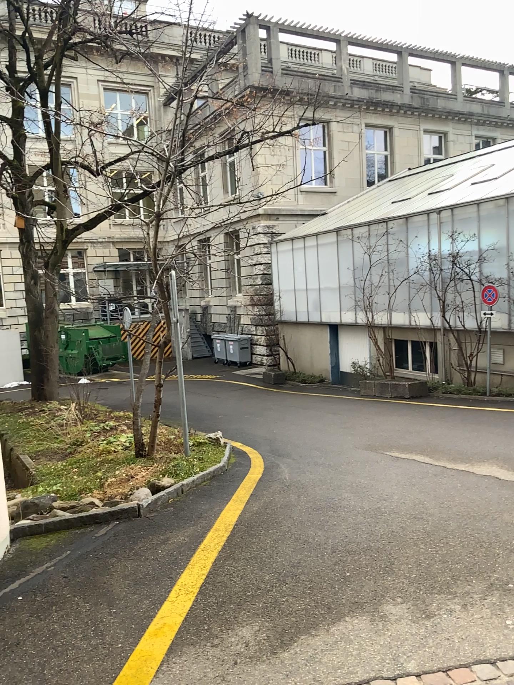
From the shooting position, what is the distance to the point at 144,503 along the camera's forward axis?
4.69m

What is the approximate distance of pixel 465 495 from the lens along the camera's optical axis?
4703mm

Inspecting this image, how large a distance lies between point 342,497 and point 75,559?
2.20 m

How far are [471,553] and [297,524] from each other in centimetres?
123

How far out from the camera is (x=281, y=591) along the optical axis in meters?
3.12

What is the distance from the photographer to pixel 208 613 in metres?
2.91

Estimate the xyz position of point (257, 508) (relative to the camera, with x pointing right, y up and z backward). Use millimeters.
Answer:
(9, -1416, -4648)

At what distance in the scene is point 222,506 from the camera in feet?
15.2

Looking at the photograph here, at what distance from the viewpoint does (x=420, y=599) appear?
296 centimetres

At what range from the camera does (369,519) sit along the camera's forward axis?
4.23 metres

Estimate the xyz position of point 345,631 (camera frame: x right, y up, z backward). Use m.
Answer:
(0.42, -1.40, -2.68)

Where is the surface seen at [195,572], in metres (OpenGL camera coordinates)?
(-0.35, -1.40, -3.35)

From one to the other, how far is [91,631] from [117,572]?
64cm

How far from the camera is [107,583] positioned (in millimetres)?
3283

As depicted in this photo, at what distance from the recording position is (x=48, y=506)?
4520mm
